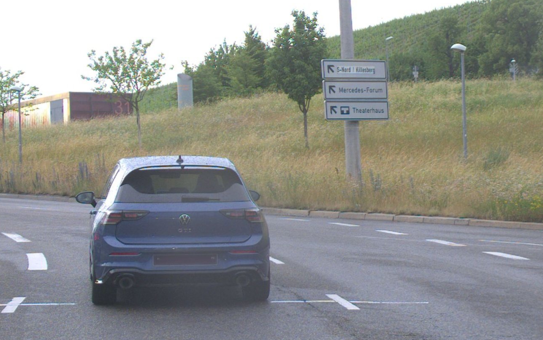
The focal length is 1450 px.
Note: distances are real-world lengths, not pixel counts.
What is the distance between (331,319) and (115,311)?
6.56 ft

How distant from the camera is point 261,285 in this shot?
13.5 meters

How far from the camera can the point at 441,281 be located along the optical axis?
54.9 feet

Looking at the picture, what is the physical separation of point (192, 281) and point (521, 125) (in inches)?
1660

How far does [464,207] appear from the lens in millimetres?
30830

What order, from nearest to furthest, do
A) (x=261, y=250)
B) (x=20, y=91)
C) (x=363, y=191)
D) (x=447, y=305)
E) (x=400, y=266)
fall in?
(x=261, y=250) → (x=447, y=305) → (x=400, y=266) → (x=363, y=191) → (x=20, y=91)

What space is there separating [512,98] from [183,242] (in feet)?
171

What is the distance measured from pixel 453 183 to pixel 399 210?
285 cm

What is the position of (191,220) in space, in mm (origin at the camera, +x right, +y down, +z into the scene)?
(-724, 460, 13186)

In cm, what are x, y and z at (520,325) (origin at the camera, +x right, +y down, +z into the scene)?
(216, 134, 1253)

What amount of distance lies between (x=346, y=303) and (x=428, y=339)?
2.91m

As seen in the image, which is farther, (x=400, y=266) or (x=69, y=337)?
(x=400, y=266)

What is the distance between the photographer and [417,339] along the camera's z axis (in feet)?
38.0

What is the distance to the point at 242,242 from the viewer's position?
13.2m

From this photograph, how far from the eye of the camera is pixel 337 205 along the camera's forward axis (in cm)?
3406

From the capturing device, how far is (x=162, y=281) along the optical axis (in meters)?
13.1

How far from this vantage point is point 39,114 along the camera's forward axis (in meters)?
75.8

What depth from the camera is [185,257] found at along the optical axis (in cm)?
1314

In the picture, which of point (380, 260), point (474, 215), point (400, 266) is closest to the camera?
point (400, 266)

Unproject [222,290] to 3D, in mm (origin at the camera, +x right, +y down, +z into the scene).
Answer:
(-448, 1097, 13252)

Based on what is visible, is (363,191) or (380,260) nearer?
(380,260)

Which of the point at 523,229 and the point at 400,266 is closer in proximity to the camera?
the point at 400,266

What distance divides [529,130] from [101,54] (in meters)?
21.0
